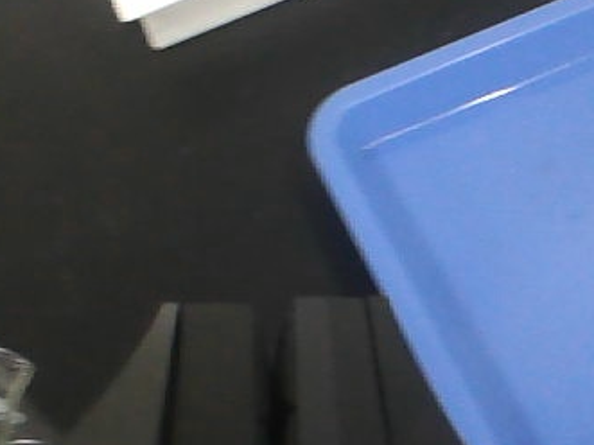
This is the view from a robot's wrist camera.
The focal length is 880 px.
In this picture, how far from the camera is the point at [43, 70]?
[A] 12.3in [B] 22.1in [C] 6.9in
[B] 22.1in

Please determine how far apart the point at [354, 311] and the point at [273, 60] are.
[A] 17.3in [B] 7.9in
[A] 17.3in

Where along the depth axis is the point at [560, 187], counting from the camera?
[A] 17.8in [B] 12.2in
[A] 17.8in

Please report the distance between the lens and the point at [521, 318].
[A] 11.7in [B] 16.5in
[B] 16.5in

